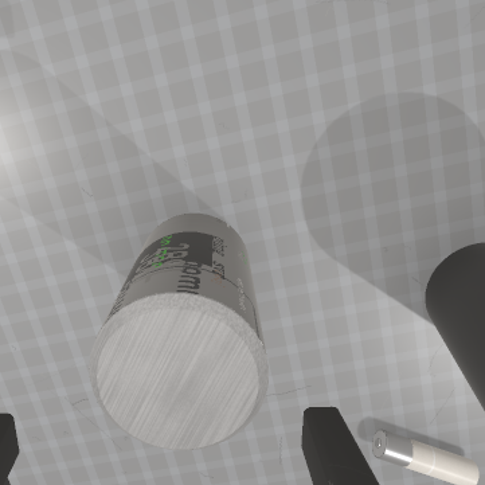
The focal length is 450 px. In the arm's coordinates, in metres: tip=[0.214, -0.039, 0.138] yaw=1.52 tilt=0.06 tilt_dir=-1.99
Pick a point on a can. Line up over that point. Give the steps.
Can: pixel (183, 340)
Where the gripper would land: (174, 352)
Error right in the image ≈ 0.003 m
Error up in the image ≈ 0.004 m
Image right, in the arm's axes = (cos(yaw), sin(yaw)) = (cos(1.52), sin(1.52)) = (0.051, 0.999)
Image up, in the arm's axes = (-sin(yaw), cos(yaw)) = (-0.999, 0.051)
Move = error right * image right + error up * image up = 0.003 * (0.051, 0.999) + 0.004 * (-0.999, 0.051) = (-0.004, 0.003) m
Target = tip + move = (0.214, -0.039) + (-0.004, 0.003) = (0.210, -0.036) m
Length of the move = sqrt((-0.004)^2 + 0.003^2) = 0.005 m
Lined up to begin with (within 0.02 m)? 0.005 < 0.02, so yes
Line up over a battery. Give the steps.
Battery: pixel (425, 458)
Where the gripper would land: (174, 352)
Error right in the image ≈ 0.147 m
Error up in the image ≈ -0.139 m
Image right, in the arm's axes = (cos(yaw), sin(yaw)) = (cos(1.52), sin(1.52)) = (0.051, 0.999)
Image up, in the arm's axes = (-sin(yaw), cos(yaw)) = (-0.999, 0.051)
Move = error right * image right + error up * image up = 0.147 * (0.051, 0.999) + (-0.139) * (-0.999, 0.051) = (0.146, 0.140) m
Target = tip + move = (0.214, -0.039) + (0.146, 0.140) = (0.360, 0.101) m
Length of the move = sqrt(0.146^2 + 0.140^2) = 0.202 m
Lined up to begin with (within 0.02 m)? 0.202 >= 0.02, so no
